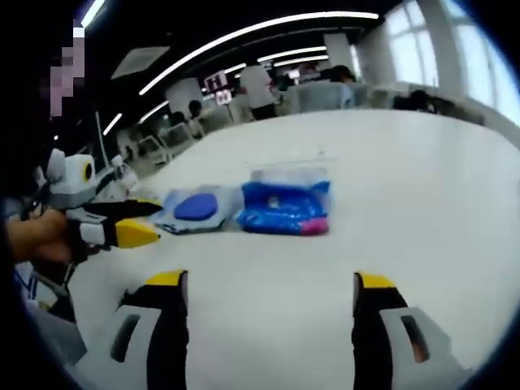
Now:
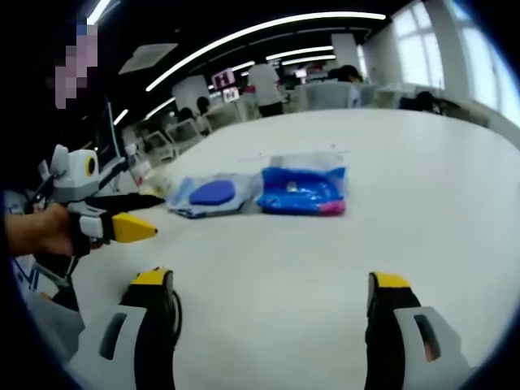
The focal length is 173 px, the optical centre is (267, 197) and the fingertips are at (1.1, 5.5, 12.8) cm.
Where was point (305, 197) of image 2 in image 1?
[286, 214]
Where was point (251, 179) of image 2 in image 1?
[234, 192]
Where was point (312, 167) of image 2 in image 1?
[294, 182]
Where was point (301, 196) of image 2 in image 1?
[283, 212]
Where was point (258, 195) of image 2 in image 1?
[239, 211]
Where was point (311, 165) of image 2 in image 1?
[294, 179]
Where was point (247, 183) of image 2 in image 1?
[230, 197]
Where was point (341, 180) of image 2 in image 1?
[325, 195]
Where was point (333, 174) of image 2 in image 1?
[316, 188]
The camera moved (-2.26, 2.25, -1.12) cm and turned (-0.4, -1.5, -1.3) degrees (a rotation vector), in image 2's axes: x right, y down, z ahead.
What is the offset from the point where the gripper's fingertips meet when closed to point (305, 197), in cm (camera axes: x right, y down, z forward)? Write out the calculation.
In image 1: (286, 214)
Lens distortion: small
Corrected for the turn = (286, 214) rotated by (0.4, 1.5, 1.3) degrees = (290, 213)
Parallax in y = 213 - 197 = 16 px
Pixels from centre = 213 - 197 = 16 px
Depth = (focal length * move down - pixels from centre * move ahead) / parallax = (173 * 2.25 - 16 * (-1.12)) / 16 = (389.25 - (-17.92)) / 16 = 407.17 / 16 = 25.4 cm
Right of the camera = (x - centre x) * depth / focal length = (305 - 267) * 25.4 / 173 = 5.6 cm
Down from the camera = (y - centre y) * depth / focal length = (197 - 197) * 25.4 / 173 = 0.0 cm
Offset = (right, down, depth) - fingertips = (5.6, 0.0, 25.4) - (1.1, 5.5, 12.8) = (4.5, -5.5, 12.6) cm
Would the fingertips close on that exact spot? no
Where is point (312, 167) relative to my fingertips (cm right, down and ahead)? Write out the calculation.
In image 1: (294, 182)
Lens distortion: small
Corrected for the turn = (294, 182) rotated by (0.4, 1.5, 1.3) degrees = (299, 181)
Parallax in y = 181 - 167 = 14 px
Pixels from centre = 181 - 197 = -16 px
Depth = (focal length * move down - pixels from centre * move ahead) / parallax = (173 * 2.25 - (-16) * (-1.12)) / 14 = (389.25 - 17.92) / 14 = 371.33 / 14 = 26.5 cm
Right of the camera ~ 7.1 cm
Down from the camera ~ -4.8 cm
Offset = (right, down, depth) - fingertips = (7.1, -4.8, 26.5) - (1.1, 5.5, 12.8) = (6.0, -10.3, 13.7) cm
Would the fingertips close on that exact spot? no
